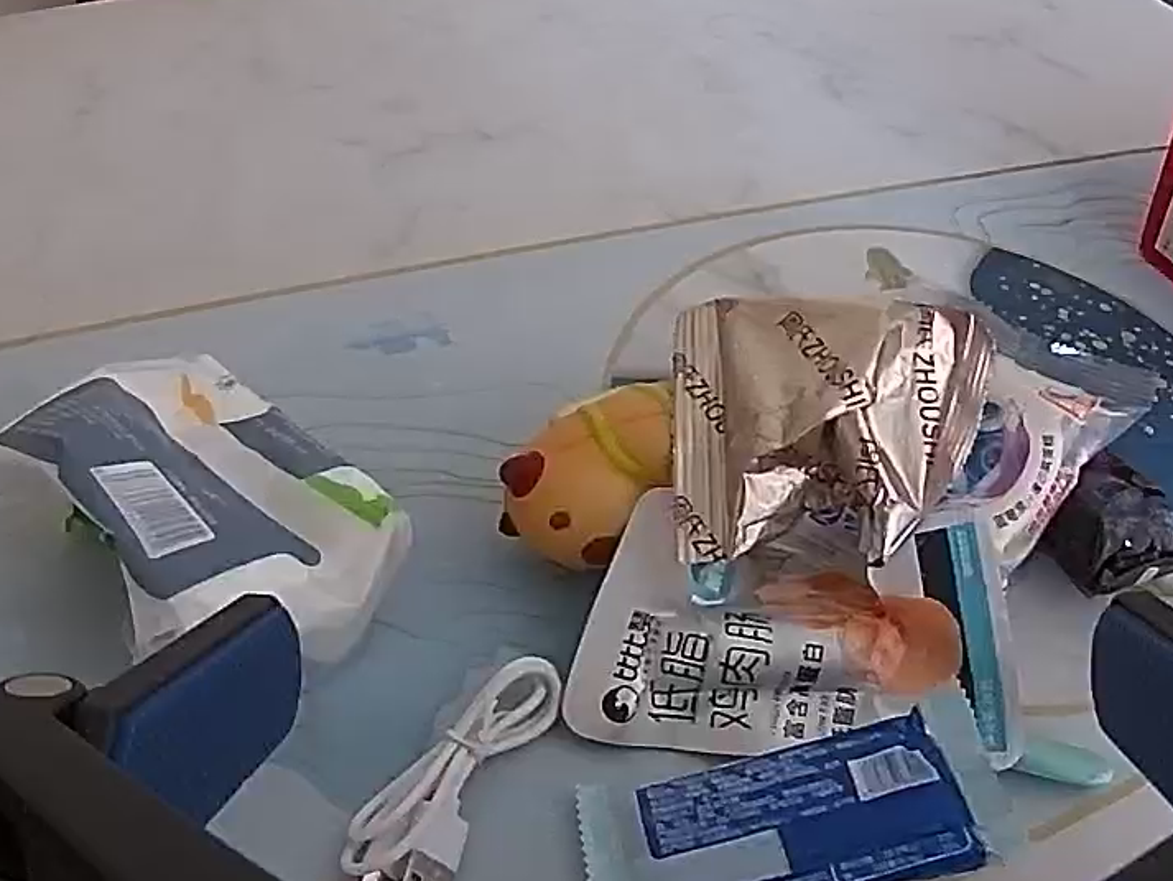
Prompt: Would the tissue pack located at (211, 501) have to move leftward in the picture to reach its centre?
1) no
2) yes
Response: 1

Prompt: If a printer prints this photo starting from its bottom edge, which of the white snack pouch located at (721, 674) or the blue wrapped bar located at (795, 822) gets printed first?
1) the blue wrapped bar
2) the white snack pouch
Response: 1

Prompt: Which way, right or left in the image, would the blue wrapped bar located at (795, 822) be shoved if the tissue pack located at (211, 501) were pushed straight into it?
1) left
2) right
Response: 2

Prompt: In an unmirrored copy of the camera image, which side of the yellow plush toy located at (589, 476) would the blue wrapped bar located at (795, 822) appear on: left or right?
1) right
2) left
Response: 1

